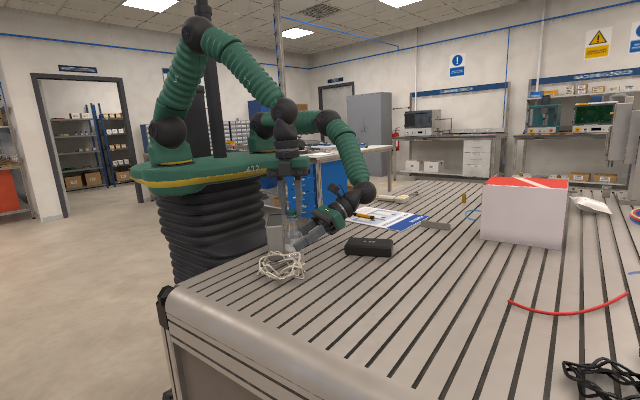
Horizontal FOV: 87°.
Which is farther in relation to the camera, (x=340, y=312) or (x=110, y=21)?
(x=110, y=21)

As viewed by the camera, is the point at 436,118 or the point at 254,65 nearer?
the point at 254,65

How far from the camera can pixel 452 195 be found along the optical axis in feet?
5.259

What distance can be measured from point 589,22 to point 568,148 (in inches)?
73.04

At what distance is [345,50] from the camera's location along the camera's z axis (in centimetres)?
789.9

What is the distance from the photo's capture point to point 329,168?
3790 millimetres

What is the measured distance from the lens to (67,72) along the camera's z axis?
5.073 m

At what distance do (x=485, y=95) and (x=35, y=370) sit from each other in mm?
6855

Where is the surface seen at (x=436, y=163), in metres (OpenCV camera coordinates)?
(2.245, -0.703, 6.464)

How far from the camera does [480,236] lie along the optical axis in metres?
1.006

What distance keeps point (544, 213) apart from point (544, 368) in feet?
1.752

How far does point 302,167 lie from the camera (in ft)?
2.846

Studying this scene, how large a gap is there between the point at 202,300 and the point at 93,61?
20.117 feet

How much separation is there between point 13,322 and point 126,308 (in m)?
0.732

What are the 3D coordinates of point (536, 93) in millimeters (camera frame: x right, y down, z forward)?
(3558, -1750, 5513)

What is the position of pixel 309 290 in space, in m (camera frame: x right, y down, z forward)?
(-0.024, 0.204, 0.758)

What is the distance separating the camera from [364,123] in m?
7.419

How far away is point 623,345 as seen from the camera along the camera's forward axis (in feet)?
1.728

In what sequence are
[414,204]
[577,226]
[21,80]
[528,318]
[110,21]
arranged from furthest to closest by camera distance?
1. [110,21]
2. [21,80]
3. [414,204]
4. [577,226]
5. [528,318]

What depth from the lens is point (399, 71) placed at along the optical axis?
23.315 feet

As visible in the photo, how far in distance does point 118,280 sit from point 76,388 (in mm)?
1347

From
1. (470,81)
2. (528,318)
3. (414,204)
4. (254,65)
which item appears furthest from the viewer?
(470,81)

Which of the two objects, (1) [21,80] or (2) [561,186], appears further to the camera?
(1) [21,80]
